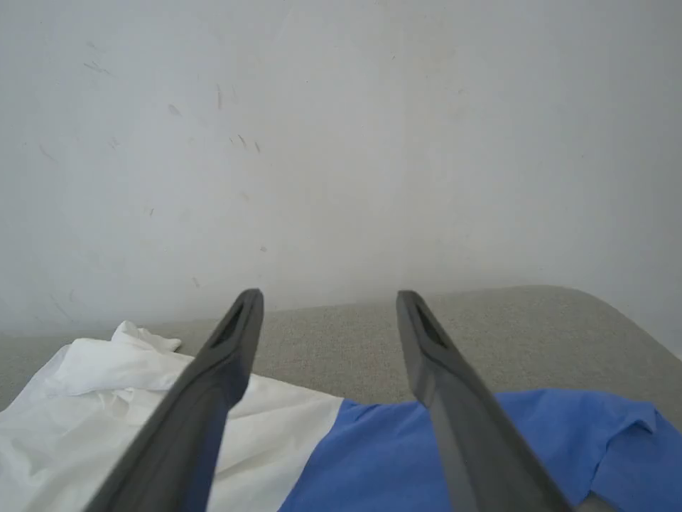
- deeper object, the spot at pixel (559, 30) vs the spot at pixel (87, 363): The spot at pixel (559, 30).
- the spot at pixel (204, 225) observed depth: 52.1 centimetres.
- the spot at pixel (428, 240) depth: 52.8 centimetres.
